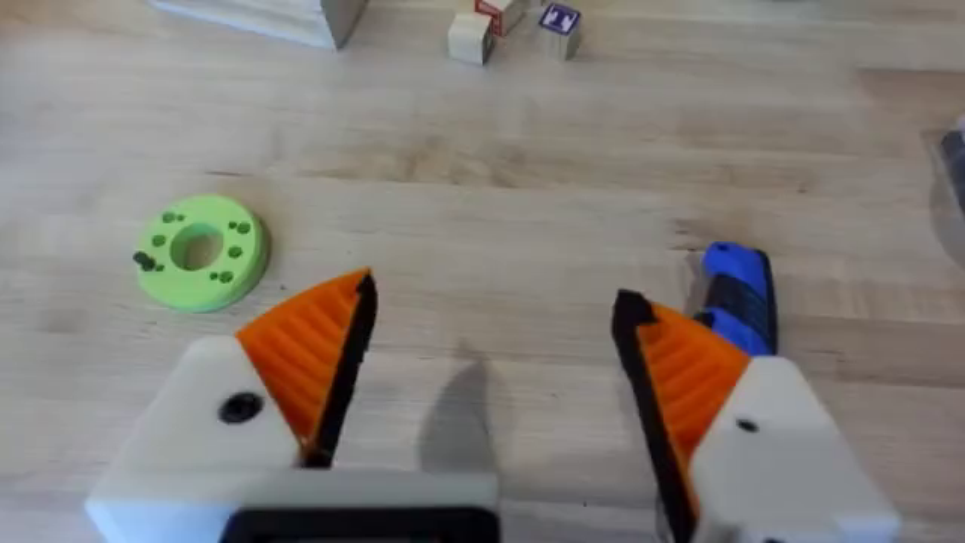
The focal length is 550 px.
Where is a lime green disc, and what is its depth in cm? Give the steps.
Pixel: (202, 246)
Opposite edges: (156, 299), (246, 209)
Size in pixels = sqrt((246 - 156)**2 + (299 - 209)**2) = 127 px
Real size ~ 8.6 cm
Distance = focal length * real size / size in pixels = 550 * 8.6 / 127 = 37.2 cm
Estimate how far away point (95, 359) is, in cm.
38.6
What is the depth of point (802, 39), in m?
0.487
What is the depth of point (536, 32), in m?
0.493
